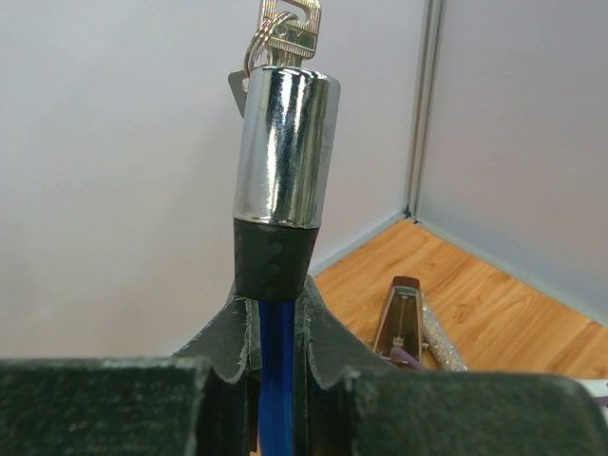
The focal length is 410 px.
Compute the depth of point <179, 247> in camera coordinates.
Point <179, 247> sits about 27.0 in away.
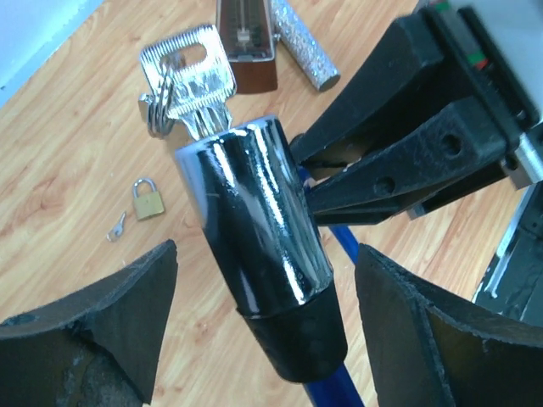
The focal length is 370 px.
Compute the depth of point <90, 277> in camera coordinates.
Point <90, 277> sits about 18.7 in away.
